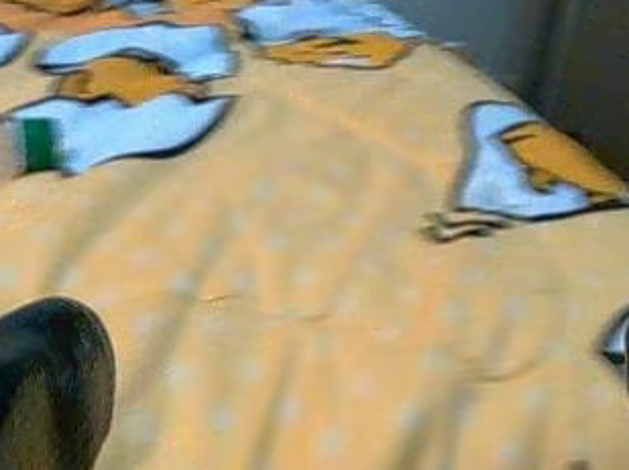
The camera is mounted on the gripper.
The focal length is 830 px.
**Question:** closer one? the point at (544,336) / the point at (62,318)
**Answer:** the point at (62,318)

**Question:** Check if the point at (320,285) is closer to camera than the point at (27,66).
**Answer:** yep

**Question:** Find the distance between the point at (192,359) and the camera. Roughly is fine.
**Answer:** 0.32 m

**Question:** How far is the point at (320,285) from the point at (62,318)? Roughly is fine.
**Answer:** 0.28 m

**Question:** Which object has the greater depth, the point at (292,15) or the point at (257,159)?
**Answer:** the point at (292,15)

**Question:** What is the direct line distance between the point at (292,15) and the point at (27,66)? Roughly is fine.
**Answer:** 0.26 m

**Question:** How far is the point at (257,159) located from the point at (192,359)? Roughly is fine.
**Answer:** 0.17 m

